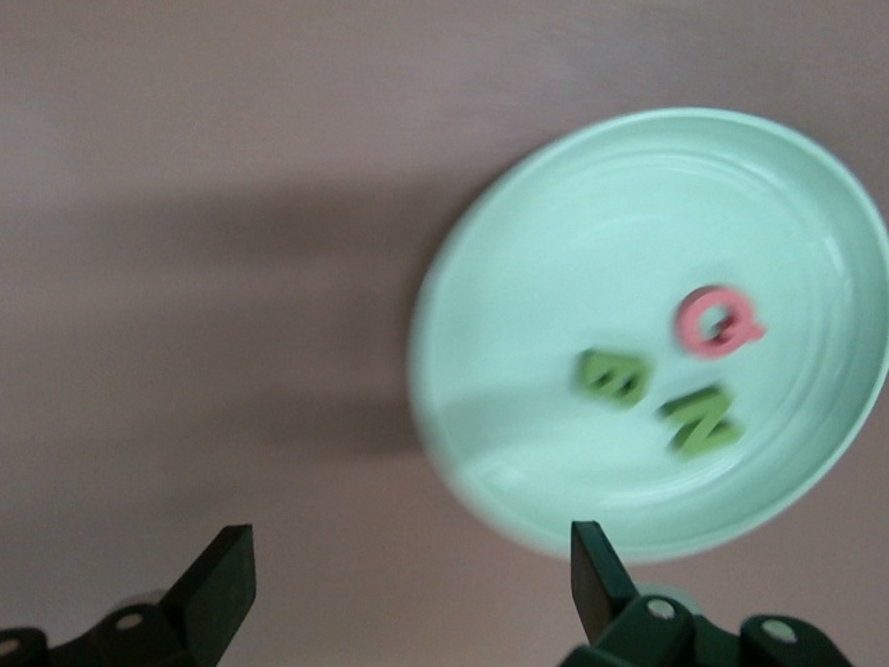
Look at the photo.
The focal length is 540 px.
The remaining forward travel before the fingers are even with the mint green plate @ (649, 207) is 6.6 cm.
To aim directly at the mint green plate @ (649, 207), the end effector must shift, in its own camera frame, up.
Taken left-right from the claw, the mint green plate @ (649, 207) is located 9.4 cm to the right.
